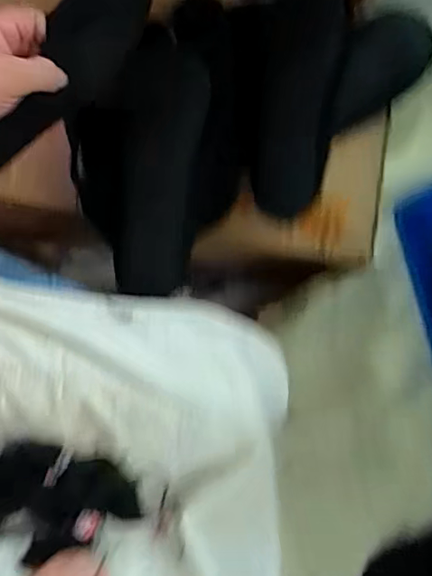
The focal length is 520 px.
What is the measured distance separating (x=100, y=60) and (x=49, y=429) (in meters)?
0.303

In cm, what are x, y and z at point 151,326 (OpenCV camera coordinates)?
(-5.3, 3.1, 42.3)

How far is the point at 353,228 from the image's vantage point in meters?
0.634

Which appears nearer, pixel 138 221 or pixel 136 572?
pixel 136 572

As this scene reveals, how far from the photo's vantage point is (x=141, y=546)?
44.2 centimetres

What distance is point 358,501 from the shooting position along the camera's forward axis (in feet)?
2.693

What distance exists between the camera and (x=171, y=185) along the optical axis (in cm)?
53.2

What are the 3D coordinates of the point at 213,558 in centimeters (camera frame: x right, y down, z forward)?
(-0.4, 21.1, 43.1)

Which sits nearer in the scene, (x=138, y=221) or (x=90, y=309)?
(x=90, y=309)

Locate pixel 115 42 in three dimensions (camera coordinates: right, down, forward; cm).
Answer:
(-8.3, -20.2, 40.7)

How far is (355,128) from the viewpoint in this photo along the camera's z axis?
2.017 ft

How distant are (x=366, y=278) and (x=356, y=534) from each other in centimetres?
38.2

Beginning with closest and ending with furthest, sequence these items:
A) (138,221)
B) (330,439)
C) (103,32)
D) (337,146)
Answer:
1. (103,32)
2. (138,221)
3. (337,146)
4. (330,439)

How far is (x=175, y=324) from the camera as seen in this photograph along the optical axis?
1.407 feet

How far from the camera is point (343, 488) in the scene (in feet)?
2.721

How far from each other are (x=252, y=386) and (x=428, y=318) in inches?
22.82

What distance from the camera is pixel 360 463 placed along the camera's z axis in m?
0.846

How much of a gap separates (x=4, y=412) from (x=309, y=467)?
0.566 m

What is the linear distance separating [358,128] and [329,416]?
1.527ft

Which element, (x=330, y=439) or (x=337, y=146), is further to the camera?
(x=330, y=439)

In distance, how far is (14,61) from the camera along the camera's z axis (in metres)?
0.357

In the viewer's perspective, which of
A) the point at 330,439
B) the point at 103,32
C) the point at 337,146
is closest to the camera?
the point at 103,32

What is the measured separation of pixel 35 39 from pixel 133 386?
0.920 feet
